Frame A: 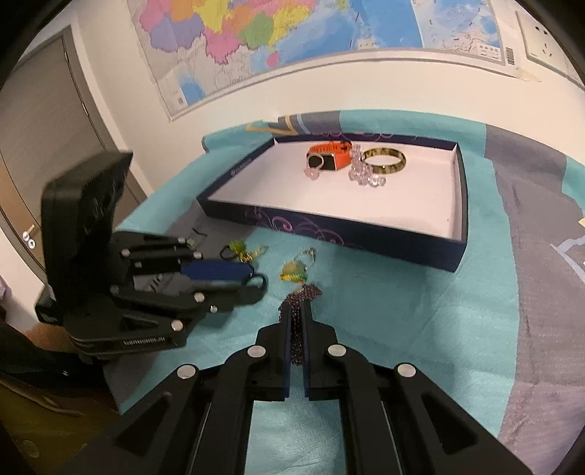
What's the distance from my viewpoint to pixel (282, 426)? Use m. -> about 0.103 meters
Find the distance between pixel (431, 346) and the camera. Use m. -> about 0.108 meters
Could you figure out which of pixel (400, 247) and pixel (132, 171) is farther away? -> pixel (132, 171)
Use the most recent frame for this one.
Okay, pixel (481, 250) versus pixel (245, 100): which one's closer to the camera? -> pixel (481, 250)
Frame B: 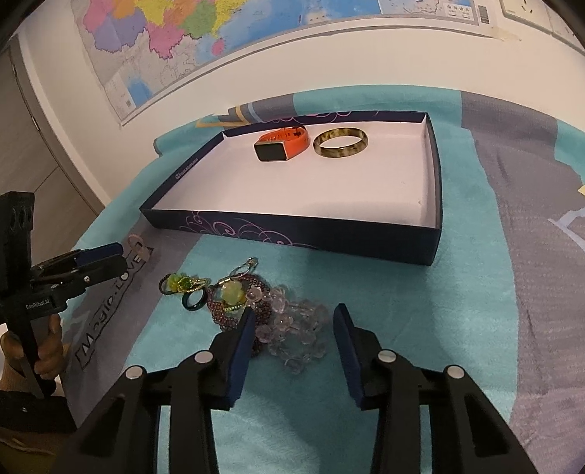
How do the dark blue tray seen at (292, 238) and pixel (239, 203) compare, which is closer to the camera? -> the dark blue tray seen at (292, 238)
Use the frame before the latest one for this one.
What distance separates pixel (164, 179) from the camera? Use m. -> about 0.989 meters
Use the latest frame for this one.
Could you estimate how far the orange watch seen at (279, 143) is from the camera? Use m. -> about 0.245 meters
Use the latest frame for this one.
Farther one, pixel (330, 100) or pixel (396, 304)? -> pixel (330, 100)
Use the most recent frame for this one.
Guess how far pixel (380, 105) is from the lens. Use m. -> about 0.283 meters
